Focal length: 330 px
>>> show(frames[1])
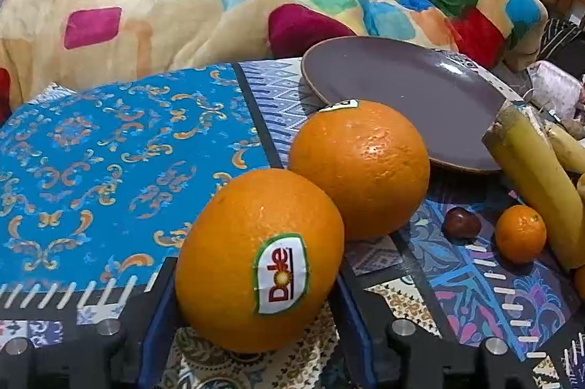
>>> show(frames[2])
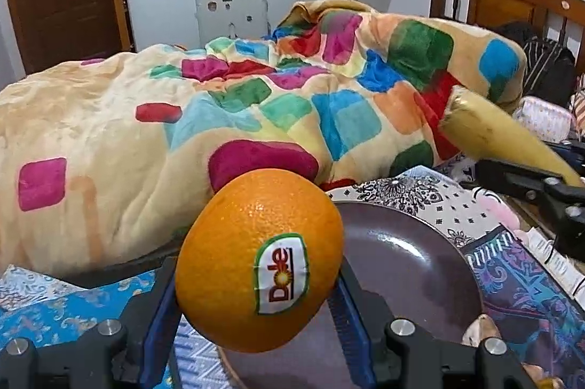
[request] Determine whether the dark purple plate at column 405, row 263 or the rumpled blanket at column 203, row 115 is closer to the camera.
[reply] the dark purple plate
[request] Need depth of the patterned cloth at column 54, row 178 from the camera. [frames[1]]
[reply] ~174 millimetres
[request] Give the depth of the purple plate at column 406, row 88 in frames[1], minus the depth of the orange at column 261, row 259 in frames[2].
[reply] 172 millimetres
